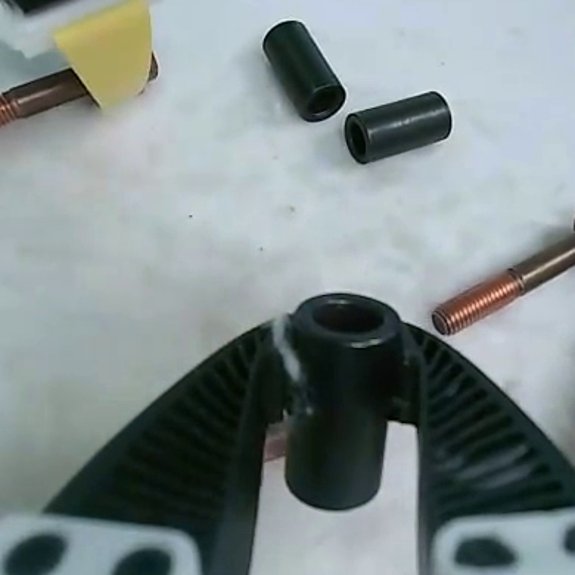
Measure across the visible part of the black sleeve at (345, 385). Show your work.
Real span ≈ 4.1 cm
Opposite edges: (337, 294), (356, 506)
Apparent span = √((356 - 337)² + (506 - 294)²) = 213 px
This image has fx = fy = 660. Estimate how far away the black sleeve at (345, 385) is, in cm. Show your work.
Distance from the camera = focal length · real span / apparent span = 660 · 4.1 / 213 = 12.7 cm
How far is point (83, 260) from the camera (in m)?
0.191
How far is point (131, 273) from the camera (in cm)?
19.1
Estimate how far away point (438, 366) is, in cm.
11.6
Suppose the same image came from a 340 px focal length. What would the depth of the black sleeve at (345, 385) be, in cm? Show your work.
Distance from the camera = focal length · real span / apparent span = 340 · 4.1 / 213 = 6.5 cm
